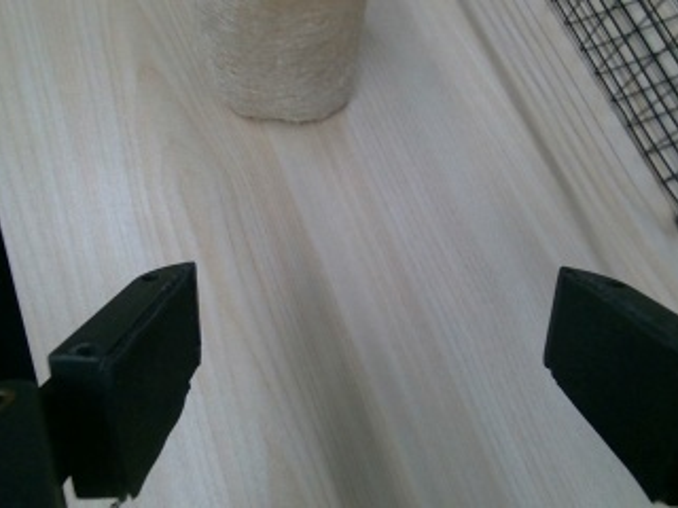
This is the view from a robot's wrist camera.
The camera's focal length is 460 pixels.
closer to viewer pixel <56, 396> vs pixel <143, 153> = pixel <56, 396>
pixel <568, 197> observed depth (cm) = 18.2
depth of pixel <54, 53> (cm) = 18.6
